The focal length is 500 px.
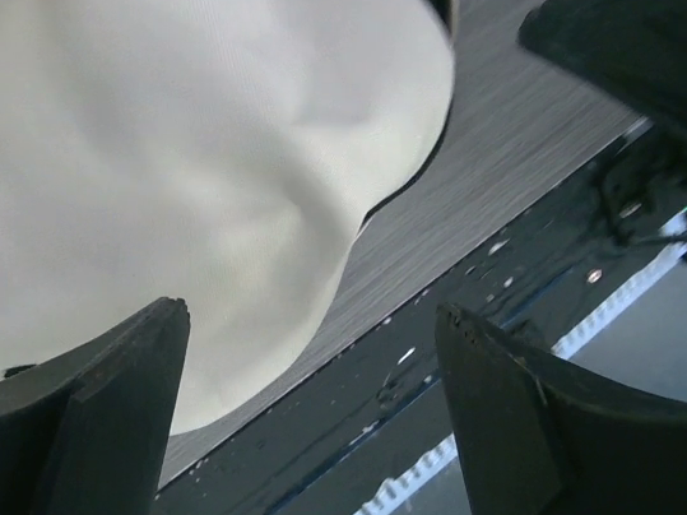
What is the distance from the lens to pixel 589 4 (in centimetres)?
15.3

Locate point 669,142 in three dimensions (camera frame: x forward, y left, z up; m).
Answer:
(0.365, -0.235, 0.083)

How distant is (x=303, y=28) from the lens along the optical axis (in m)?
0.20

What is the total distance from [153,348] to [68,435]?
39 millimetres

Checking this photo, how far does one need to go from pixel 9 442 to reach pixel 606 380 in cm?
9.1

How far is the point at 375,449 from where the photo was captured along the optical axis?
32.8cm

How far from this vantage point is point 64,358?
0.09 metres

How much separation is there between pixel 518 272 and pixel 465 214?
0.06 meters

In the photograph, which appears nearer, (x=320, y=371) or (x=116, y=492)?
(x=116, y=492)

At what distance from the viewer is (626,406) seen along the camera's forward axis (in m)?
0.07

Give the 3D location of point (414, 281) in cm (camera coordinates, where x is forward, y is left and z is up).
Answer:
(31.4, -4.4, -1.5)

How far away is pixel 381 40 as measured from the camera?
0.666ft

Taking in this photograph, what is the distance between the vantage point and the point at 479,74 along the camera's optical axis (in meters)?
0.30

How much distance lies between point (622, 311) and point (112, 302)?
368 mm

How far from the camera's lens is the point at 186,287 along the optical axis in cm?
22.1

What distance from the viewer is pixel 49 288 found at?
0.698ft

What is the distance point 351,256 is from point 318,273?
7.6cm

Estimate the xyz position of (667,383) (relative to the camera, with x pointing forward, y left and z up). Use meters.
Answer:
(0.443, -0.280, -0.109)

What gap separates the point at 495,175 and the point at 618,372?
213 millimetres

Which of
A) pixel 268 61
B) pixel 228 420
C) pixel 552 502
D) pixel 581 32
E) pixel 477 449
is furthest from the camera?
pixel 228 420

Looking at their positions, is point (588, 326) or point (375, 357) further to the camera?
point (588, 326)

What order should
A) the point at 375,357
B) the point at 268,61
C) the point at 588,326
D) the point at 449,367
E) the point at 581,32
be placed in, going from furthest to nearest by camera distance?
the point at 588,326 > the point at 375,357 > the point at 268,61 > the point at 581,32 > the point at 449,367

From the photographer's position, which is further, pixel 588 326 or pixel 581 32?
pixel 588 326
